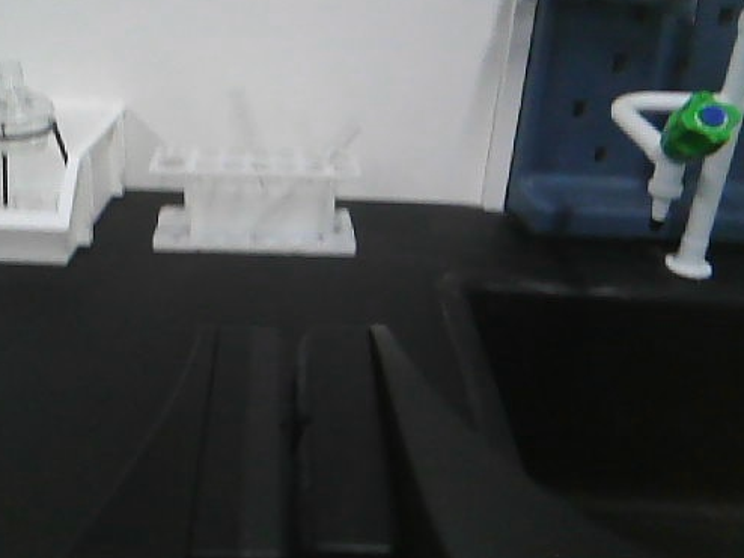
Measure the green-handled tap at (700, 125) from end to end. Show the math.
Real size ≈ 5.4 cm
Opposite edges: (669, 157), (724, 103)
Apparent size = √((724 − 669)² + (157 − 103)²) = 77 px
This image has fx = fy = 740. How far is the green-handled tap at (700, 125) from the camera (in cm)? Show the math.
Distance from the camera = focal length × real size / apparent size = 740 × 5.4 / 77 = 51.9 cm
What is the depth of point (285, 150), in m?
0.911
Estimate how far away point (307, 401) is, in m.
0.098
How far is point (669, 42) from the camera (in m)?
0.812
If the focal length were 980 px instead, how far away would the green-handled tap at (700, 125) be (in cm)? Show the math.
Distance from the camera = focal length × real size / apparent size = 980 × 5.4 / 77 = 68.7 cm
